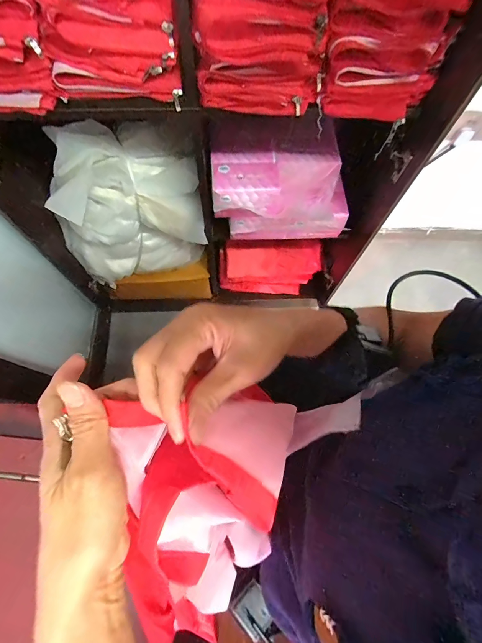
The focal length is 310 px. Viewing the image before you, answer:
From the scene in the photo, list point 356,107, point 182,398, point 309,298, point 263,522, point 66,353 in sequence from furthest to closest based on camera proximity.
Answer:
point 309,298, point 66,353, point 356,107, point 263,522, point 182,398

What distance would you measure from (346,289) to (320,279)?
0.67m

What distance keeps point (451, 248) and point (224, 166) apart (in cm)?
135.1

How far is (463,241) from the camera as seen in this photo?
1450 millimetres

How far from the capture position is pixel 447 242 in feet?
4.80

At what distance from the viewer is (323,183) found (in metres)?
0.69

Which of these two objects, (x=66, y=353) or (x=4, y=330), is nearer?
(x=4, y=330)

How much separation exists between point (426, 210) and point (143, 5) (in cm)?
125.9

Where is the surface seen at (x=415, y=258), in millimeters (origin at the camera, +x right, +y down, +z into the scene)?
(892, -321, 1568)

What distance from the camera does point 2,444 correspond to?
0.40 meters

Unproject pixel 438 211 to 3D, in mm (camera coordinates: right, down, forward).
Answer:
(831, -463, 1290)

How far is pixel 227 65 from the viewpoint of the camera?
1.448 feet

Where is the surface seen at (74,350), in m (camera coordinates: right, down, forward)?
(-0.546, 0.095, 1.007)

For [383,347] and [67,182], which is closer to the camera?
[383,347]

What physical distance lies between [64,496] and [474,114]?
1.26m

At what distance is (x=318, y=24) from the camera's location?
40.9 cm

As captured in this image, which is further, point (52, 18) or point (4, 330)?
point (4, 330)

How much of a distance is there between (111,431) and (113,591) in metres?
0.08

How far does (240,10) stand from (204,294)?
0.81 metres

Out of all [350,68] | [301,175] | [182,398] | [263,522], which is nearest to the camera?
[182,398]

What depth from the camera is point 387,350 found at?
12.21 inches

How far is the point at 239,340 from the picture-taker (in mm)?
197

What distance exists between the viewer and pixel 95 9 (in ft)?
1.32
